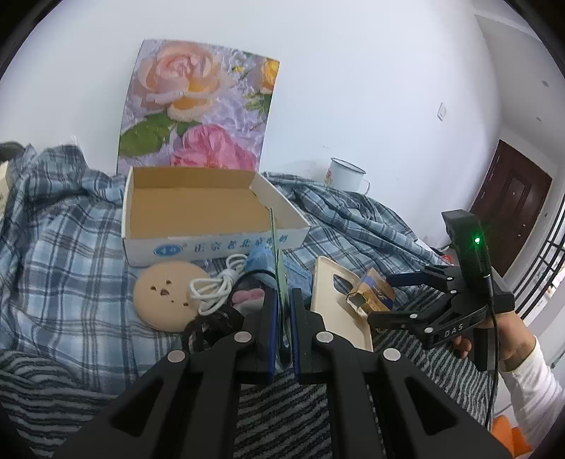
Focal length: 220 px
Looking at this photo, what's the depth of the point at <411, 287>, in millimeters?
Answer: around 316 millimeters
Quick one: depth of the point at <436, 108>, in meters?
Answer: around 0.731 meters
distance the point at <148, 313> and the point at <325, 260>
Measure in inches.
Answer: around 8.5 inches
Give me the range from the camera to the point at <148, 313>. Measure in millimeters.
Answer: around 148 millimeters
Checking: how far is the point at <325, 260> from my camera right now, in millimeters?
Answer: around 279 millimeters
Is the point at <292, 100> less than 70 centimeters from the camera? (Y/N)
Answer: Y
